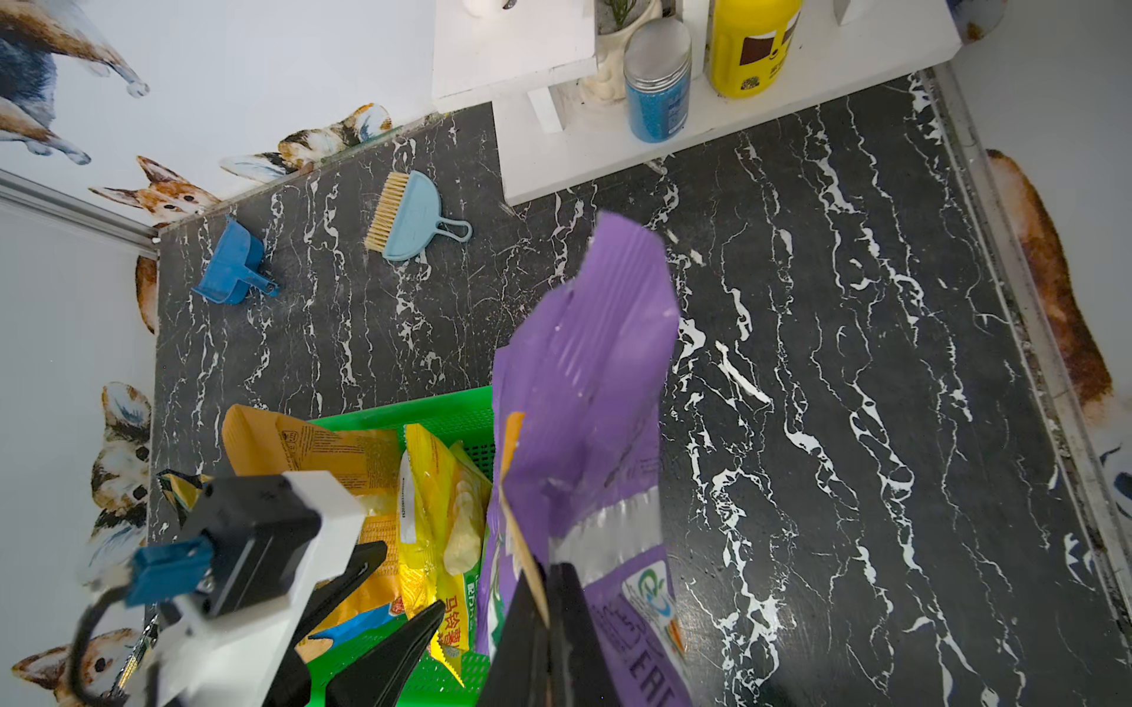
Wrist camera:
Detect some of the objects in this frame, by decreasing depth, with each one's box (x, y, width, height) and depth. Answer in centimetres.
- blue dustpan: [192, 216, 88, 89]; 62.6 cm
- light blue brush: [365, 171, 107, 91]; 55.2 cm
- white plant pot: [580, 0, 83, 103]; 45.1 cm
- white shelf: [493, 0, 468, 205]; 40.8 cm
- blue can: [624, 17, 68, 126]; 37.1 cm
- yellow bottle: [710, 0, 92, 98]; 36.0 cm
- white shelf: [432, 0, 165, 112]; 33.9 cm

